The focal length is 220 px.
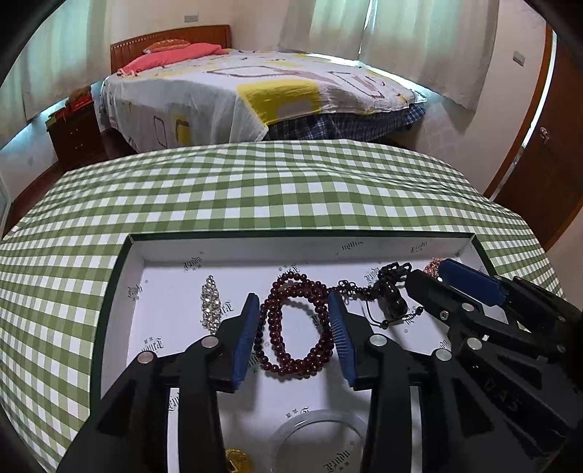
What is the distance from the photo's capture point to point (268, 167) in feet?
0.91

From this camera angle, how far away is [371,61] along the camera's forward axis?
1.11m

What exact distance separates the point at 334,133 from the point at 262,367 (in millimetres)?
590

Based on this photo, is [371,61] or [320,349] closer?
[320,349]

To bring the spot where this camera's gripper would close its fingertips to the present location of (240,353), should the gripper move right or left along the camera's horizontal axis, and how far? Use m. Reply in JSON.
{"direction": "left", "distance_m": 0.020}

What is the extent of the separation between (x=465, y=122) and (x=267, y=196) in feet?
5.25

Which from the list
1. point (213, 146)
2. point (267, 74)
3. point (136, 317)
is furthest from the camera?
point (267, 74)

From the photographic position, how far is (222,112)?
348mm

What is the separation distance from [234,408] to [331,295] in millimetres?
94

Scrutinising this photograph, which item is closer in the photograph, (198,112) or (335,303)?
(335,303)

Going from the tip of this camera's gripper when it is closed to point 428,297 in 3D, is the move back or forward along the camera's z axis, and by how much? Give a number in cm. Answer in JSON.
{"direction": "back", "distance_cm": 2.6}

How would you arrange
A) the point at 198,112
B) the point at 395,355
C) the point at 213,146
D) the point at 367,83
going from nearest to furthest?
the point at 395,355 → the point at 213,146 → the point at 198,112 → the point at 367,83

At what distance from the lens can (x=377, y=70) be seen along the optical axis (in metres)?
1.14

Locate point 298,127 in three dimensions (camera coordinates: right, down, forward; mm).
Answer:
(8, -261, 454)

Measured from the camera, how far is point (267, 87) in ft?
1.15

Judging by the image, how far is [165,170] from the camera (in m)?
0.25

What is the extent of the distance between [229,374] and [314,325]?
93 millimetres

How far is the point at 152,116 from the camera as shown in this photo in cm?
54.4

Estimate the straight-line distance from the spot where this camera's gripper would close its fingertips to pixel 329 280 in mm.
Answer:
51

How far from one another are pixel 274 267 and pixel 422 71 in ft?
5.12

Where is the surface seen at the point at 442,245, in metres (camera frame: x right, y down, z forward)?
(0.150, 0.002, 0.190)

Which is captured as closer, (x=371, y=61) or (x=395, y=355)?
(x=395, y=355)

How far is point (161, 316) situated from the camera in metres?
0.14

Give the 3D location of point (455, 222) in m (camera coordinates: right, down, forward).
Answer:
(0.220, -0.028, 0.247)

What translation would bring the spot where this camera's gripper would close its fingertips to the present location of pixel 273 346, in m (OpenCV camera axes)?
(-0.014, 0.033, 0.004)

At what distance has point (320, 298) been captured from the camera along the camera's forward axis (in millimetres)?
156

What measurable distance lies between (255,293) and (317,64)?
1163 millimetres
